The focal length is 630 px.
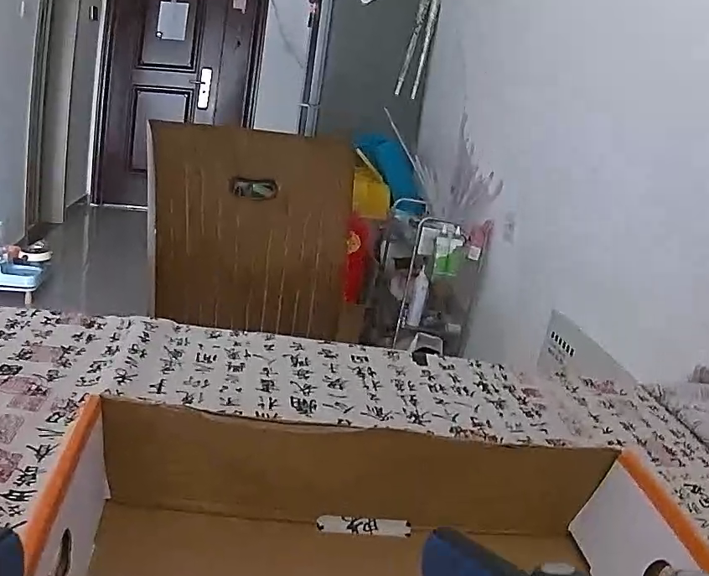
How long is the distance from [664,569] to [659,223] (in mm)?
1084

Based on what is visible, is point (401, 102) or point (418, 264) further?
point (401, 102)

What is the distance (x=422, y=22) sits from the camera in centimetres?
287.7

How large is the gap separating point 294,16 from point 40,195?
2258 millimetres

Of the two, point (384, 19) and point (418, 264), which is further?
point (384, 19)

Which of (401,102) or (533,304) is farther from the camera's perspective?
(401,102)

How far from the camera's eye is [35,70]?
294.6 cm

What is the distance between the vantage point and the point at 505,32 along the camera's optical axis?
207.0 centimetres

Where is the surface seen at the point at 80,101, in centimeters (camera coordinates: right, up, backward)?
(-179.5, 133.3, -385.8)

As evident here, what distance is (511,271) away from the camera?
190.8cm

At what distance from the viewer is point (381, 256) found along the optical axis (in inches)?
89.96

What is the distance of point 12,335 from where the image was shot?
0.504 meters

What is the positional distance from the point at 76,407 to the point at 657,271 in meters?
1.170

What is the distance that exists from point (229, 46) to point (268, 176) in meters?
3.678

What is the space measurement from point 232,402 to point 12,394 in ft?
0.564

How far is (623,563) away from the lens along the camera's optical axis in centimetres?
32.7

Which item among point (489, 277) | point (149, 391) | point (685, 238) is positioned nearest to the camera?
point (149, 391)

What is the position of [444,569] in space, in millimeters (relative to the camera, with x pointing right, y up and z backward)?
(21, -59, -124)

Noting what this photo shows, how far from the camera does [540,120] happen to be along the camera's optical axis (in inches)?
71.18

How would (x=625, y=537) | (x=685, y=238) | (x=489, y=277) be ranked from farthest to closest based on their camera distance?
(x=489, y=277)
(x=685, y=238)
(x=625, y=537)

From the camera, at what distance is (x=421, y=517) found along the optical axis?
364 mm

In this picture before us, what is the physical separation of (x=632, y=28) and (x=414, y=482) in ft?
4.582

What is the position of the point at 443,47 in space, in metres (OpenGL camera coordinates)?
(0.451, 1.121, -2.768)
